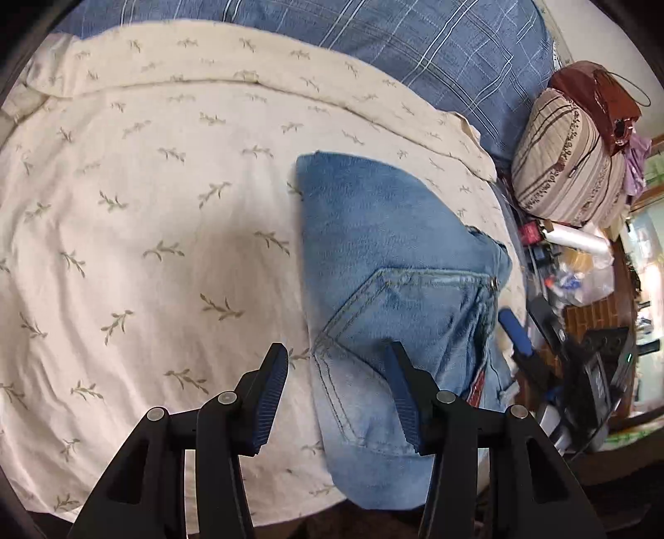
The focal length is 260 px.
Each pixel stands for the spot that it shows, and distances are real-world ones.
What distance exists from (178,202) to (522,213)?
67.9 centimetres

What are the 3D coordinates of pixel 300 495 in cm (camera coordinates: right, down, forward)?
(-2.4, 14.4, 12.8)

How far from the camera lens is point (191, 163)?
0.478ft

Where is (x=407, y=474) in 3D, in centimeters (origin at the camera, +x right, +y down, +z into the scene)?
(4.5, 12.1, 12.5)

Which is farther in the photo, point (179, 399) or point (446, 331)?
point (446, 331)

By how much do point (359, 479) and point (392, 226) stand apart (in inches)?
6.32

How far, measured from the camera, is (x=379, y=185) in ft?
0.483

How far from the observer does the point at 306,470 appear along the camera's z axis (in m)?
0.135

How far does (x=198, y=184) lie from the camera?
0.145 meters

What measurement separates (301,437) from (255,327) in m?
0.076

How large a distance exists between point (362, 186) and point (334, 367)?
10.7 cm

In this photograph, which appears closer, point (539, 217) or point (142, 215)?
point (142, 215)

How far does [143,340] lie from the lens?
0.109 metres

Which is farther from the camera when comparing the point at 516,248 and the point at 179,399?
the point at 516,248

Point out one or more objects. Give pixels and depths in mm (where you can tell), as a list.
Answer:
- striped bolster pillow [568, 166]
- blue plaid blanket [436, 45]
- cream leaf-print sheet [157, 215]: 127 mm
- brown bag [598, 95]
- folded blue jeans [390, 265]: 136 mm

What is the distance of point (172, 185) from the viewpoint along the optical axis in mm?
136

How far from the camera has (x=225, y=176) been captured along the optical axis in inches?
6.16

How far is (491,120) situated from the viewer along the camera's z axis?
0.392 metres
